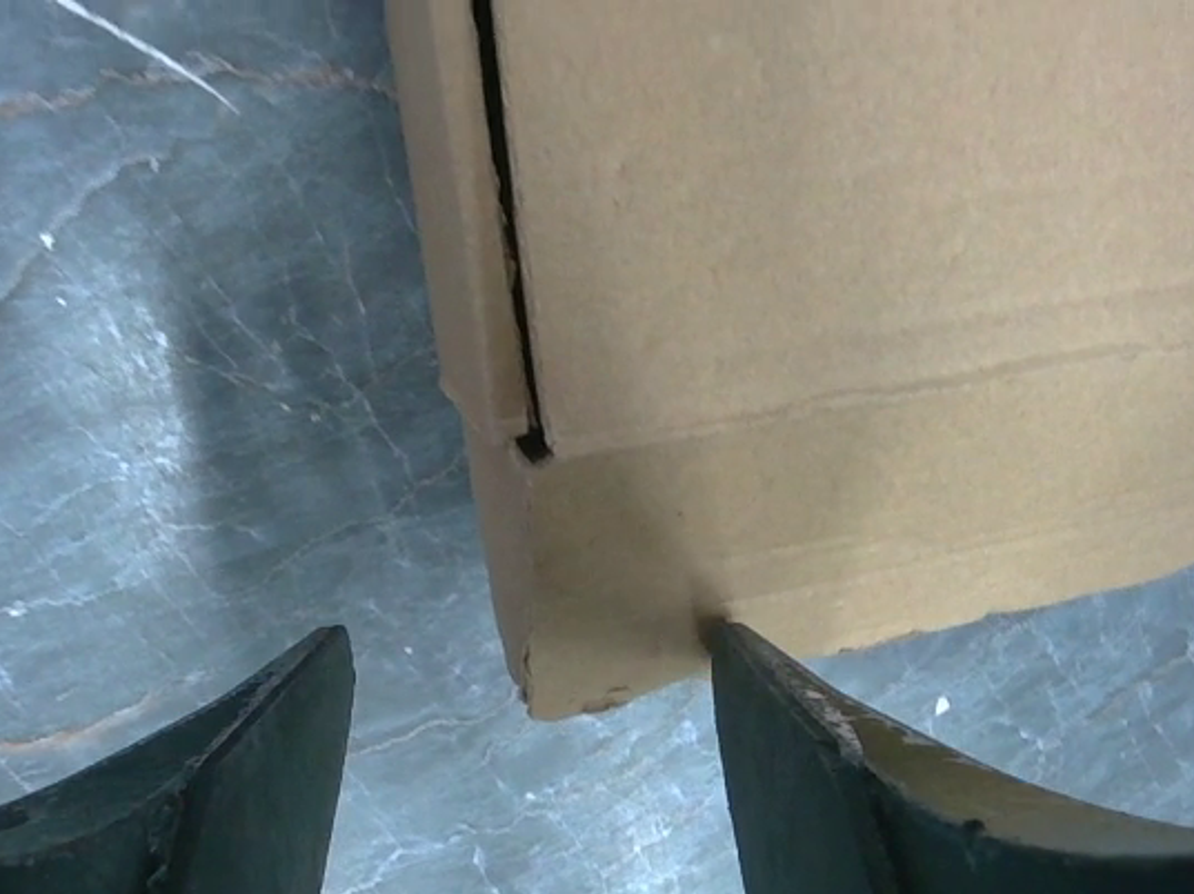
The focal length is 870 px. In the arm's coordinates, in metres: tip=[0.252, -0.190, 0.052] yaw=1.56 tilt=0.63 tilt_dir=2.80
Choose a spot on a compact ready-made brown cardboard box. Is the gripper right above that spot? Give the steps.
Compact ready-made brown cardboard box: pixel (834, 299)
Spot straight below the gripper: (519, 644)
Gap right in the image: about 0.038 m
Gap up in the image: about 0.057 m
Image right, in the arm's axes = (cos(yaw), sin(yaw)) = (cos(1.56), sin(1.56)) = (0.011, 1.000)
Image up, in the arm's axes = (-sin(yaw), cos(yaw)) = (-1.000, 0.011)
Move = gap right * image right + gap up * image up = 0.038 * (0.011, 1.000) + 0.057 * (-1.000, 0.011) = (-0.057, 0.039) m
New position = tip + move = (0.252, -0.190) + (-0.057, 0.039) = (0.195, -0.151) m
Length of the move = sqrt((-0.057)^2 + 0.039^2) = 0.069 m
Lined up (within 0.02 m)? 0.069 >= 0.02, so no
